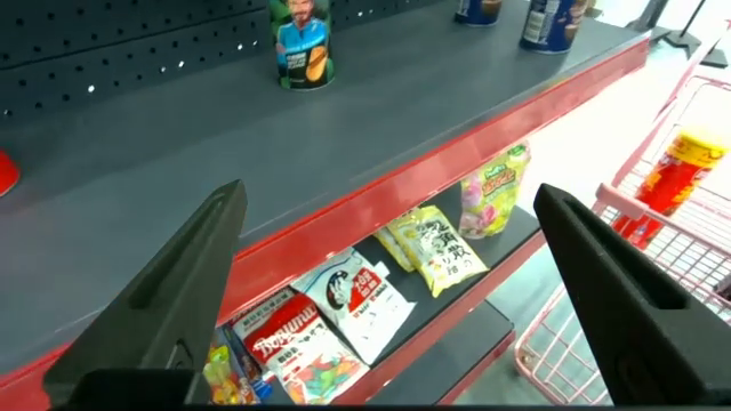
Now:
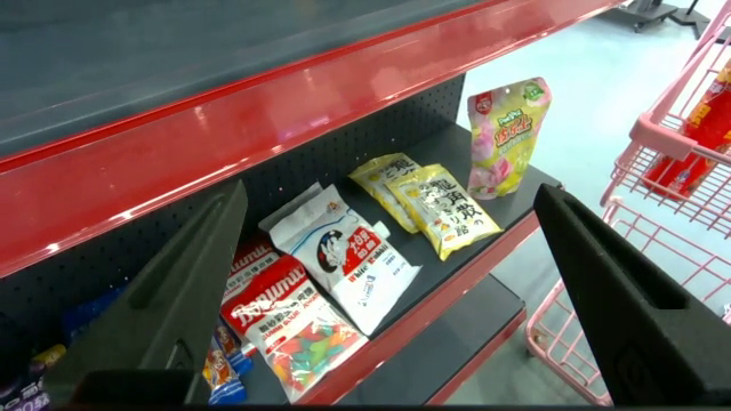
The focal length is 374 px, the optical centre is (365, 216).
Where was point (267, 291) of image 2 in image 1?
[284, 326]
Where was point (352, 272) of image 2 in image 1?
[356, 309]
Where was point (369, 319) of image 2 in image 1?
[370, 351]
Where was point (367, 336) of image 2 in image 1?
[368, 365]
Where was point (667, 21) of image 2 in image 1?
[661, 42]
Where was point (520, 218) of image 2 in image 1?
[506, 256]
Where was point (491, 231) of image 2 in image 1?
[478, 270]
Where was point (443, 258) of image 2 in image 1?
[435, 295]
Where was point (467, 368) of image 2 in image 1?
[459, 386]
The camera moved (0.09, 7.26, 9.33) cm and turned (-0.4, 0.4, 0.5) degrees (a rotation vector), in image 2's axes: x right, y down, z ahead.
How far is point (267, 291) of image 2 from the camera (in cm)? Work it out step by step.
Match in image 1: (284, 326)
Lens distortion: small
Corrected for the turn = (284, 326) rotated by (0.4, -0.4, -0.5) degrees = (282, 324)
Parallax in y = 324 - 291 = 33 px
Pixels from centre = 324 - 216 = 108 px
Depth = (focal length · move down - pixels from centre · move ahead) / parallax = (374 · 7.26 - 108 · 9.33) / 33 = (2715.24 - 1007.64) / 33 = 1707.6 / 33 = 51.7 cm
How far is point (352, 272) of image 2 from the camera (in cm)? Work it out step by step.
Match in image 1: (356, 309)
Lens distortion: small
Corrected for the turn = (356, 309) rotated by (0.4, -0.4, -0.5) degrees = (354, 306)
Parallax in y = 306 - 272 = 34 px
Pixels from centre = 306 - 216 = 90 px
Depth = (focal length · move down - pixels from centre · move ahead) / parallax = (374 · 7.26 - 90 · 9.33) / 34 = (2715.24 - 839.7) / 34 = 1875.54 / 34 = 55.2 cm
